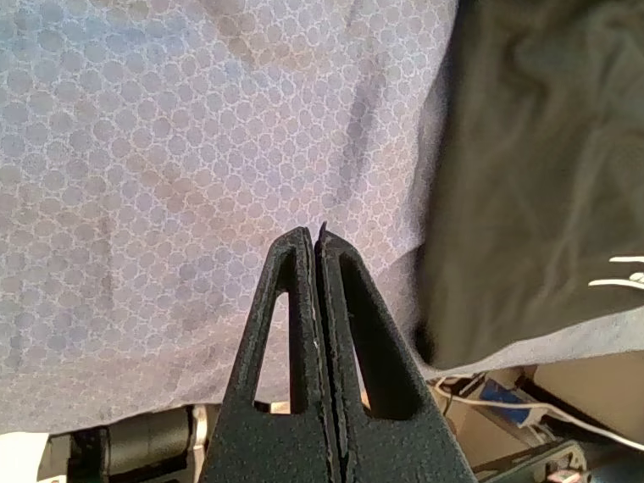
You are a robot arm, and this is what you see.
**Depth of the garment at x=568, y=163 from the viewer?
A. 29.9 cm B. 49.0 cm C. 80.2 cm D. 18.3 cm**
A. 29.9 cm

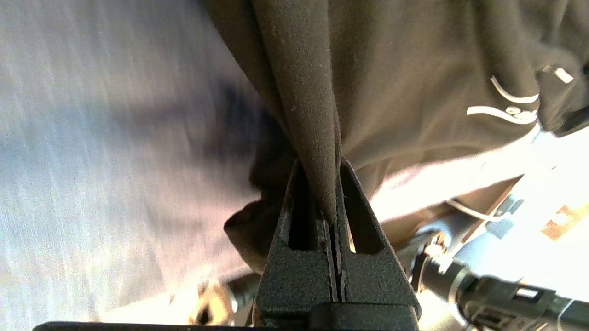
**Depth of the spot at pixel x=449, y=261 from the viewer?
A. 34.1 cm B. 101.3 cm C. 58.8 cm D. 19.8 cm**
C. 58.8 cm

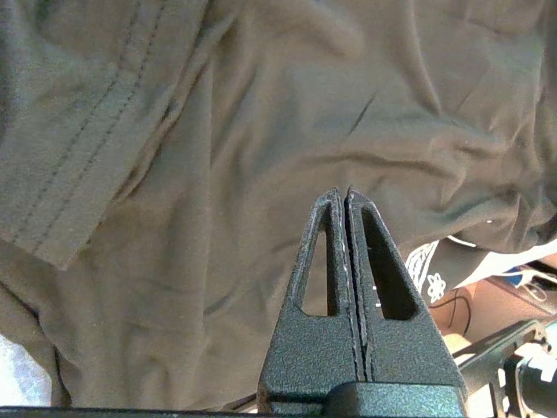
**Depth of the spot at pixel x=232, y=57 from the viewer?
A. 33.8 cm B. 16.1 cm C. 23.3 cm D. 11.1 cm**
B. 16.1 cm

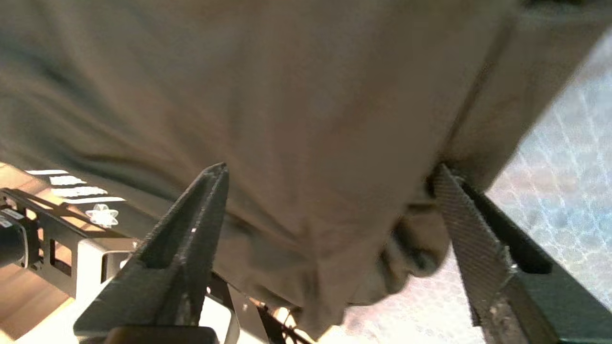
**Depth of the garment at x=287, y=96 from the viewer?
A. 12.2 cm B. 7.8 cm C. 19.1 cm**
A. 12.2 cm

